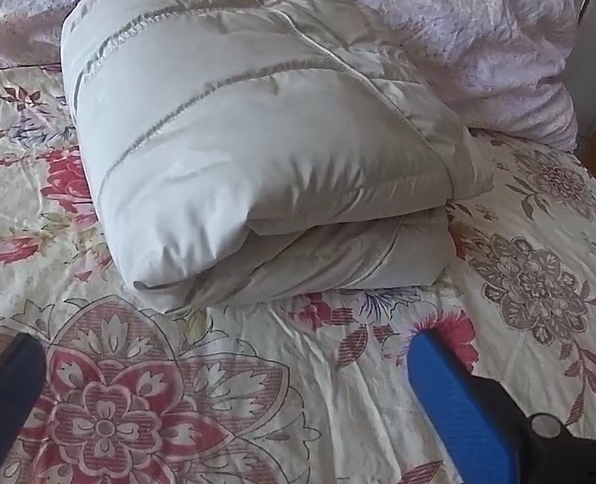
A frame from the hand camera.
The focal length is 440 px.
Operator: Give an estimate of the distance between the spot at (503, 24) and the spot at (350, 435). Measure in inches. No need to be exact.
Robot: 21
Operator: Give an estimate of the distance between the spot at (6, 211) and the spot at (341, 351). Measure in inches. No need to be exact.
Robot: 10
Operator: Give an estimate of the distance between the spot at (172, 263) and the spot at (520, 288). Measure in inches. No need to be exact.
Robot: 12
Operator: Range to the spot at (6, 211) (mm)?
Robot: 250
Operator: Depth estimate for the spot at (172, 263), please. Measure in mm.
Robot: 199
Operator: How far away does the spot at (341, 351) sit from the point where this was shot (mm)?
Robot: 264
